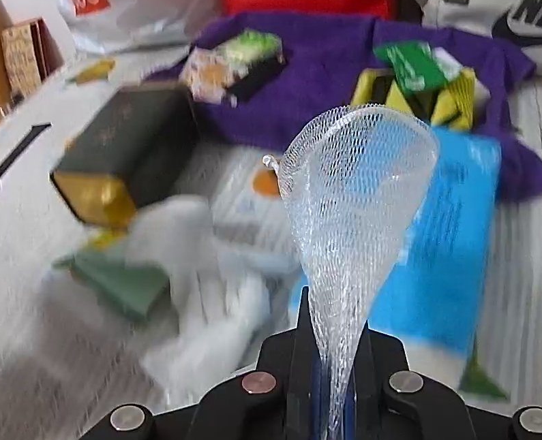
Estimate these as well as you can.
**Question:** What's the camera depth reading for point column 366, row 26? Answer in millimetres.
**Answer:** 423

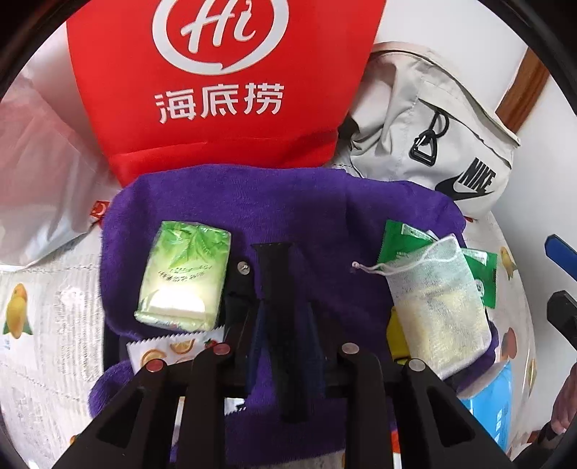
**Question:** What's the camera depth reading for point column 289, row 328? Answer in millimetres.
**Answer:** 148

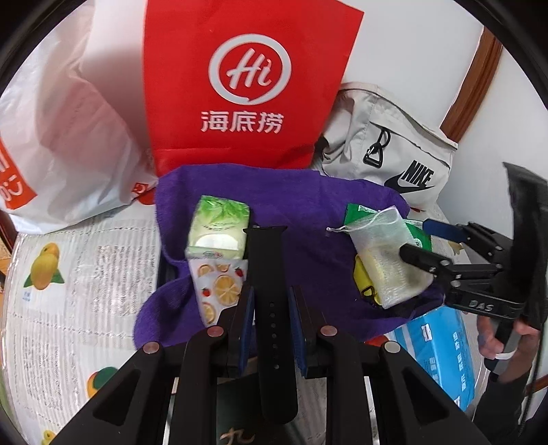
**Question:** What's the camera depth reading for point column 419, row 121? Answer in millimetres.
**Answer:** 257

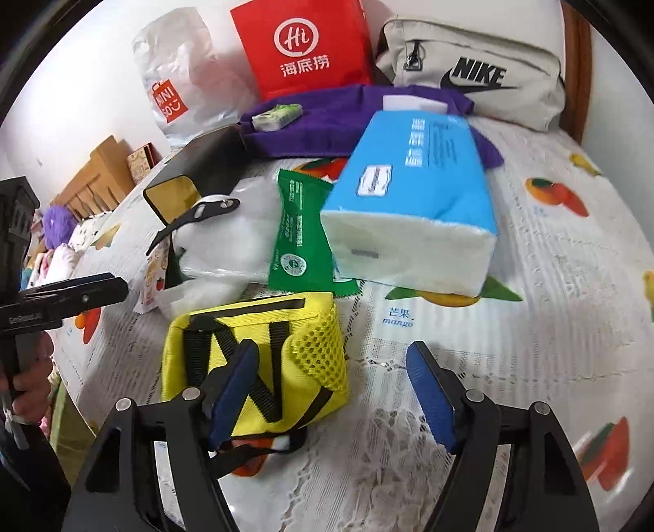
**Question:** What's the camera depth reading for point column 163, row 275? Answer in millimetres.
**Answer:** 168

